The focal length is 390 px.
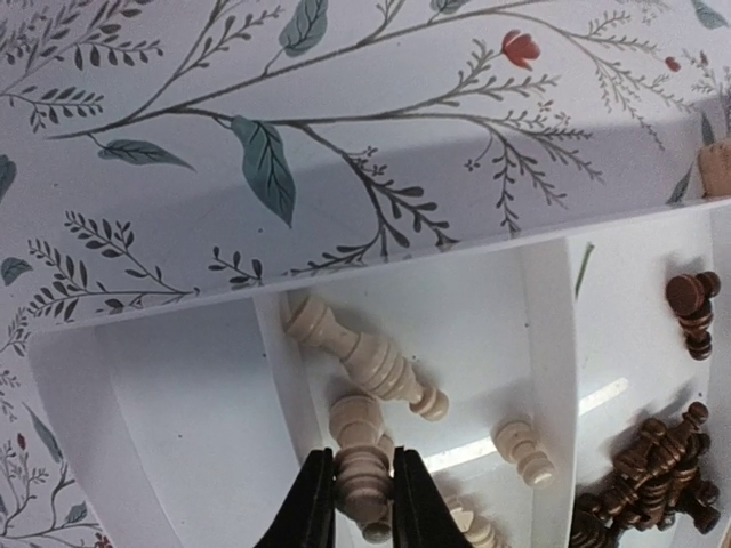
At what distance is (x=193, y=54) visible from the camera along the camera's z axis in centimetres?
11.5

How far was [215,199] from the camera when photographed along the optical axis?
0.121 m

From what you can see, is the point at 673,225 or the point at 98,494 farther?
the point at 673,225

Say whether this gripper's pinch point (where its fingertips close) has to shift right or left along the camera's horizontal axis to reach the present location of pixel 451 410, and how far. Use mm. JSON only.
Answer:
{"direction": "right", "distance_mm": 31}

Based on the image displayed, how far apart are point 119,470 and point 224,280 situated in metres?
0.087

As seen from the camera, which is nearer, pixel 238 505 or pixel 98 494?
pixel 98 494

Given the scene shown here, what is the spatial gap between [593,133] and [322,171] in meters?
0.099

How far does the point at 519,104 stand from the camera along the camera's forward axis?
119 mm

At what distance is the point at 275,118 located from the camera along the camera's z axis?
0.118 m

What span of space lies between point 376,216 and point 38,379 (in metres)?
0.122

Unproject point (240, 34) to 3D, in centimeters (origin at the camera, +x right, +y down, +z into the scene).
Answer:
(-4.3, -8.2, 11.5)

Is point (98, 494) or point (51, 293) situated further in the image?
point (51, 293)

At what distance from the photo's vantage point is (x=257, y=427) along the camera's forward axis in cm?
12.9

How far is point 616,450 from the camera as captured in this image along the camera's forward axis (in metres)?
0.131

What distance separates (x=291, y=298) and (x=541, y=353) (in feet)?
0.274

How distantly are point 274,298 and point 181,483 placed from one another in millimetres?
97

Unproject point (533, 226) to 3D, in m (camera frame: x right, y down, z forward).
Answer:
(0.058, -0.014, 0.123)

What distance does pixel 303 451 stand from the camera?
10.4cm

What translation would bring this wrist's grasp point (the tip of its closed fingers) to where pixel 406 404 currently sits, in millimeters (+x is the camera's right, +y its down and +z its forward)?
(15, -5, 35)

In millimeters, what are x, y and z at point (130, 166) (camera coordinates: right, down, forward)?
(-83, -36, 119)

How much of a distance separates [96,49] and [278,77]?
0.082 m

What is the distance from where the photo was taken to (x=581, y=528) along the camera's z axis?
10.6 cm

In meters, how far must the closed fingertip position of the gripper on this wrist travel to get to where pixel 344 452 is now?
0.011

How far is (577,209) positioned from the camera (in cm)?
12.2

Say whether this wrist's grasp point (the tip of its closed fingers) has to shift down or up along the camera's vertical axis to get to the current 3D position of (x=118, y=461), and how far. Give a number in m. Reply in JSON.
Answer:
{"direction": "down", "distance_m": 0.022}
